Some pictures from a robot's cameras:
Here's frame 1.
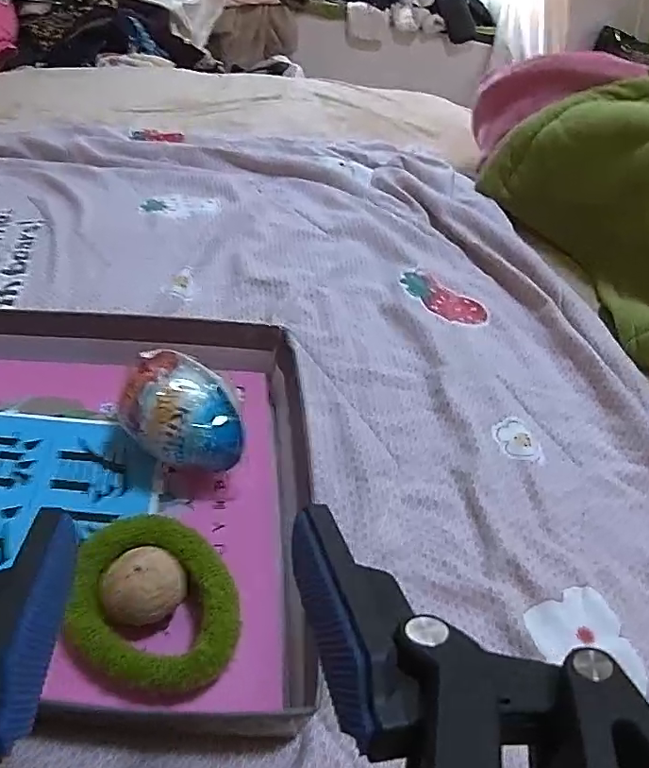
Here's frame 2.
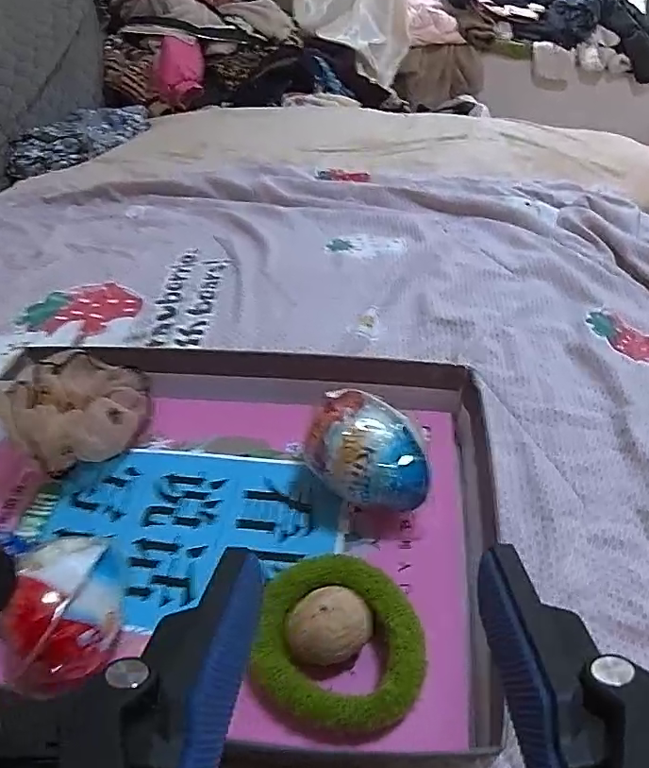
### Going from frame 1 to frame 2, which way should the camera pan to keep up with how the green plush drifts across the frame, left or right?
right

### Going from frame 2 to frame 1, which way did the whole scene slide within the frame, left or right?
left

